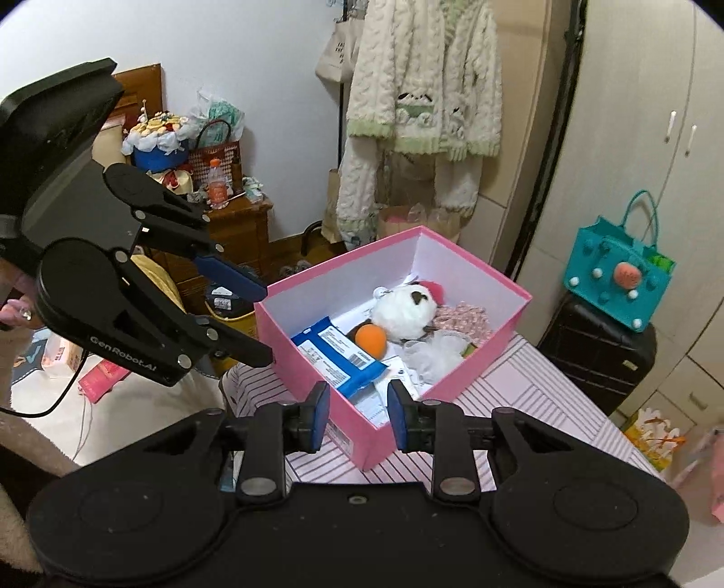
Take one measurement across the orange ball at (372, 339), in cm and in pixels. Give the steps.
Physical size ≈ 4.2 cm
Edge pixels: (358, 329), (386, 349)
Size in the image = √((386 - 358)² + (349 - 329)²) = 34 px
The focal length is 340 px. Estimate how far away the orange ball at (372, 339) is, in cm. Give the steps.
Depth = focal length × physical size / size in the image = 340 × 4.2 / 34 = 42.0 cm
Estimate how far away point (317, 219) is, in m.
1.648
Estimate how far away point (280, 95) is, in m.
1.140
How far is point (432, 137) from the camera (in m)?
0.878
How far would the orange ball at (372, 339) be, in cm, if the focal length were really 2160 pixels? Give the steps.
Depth = focal length × physical size / size in the image = 2160 × 4.2 / 34 = 266.8 cm
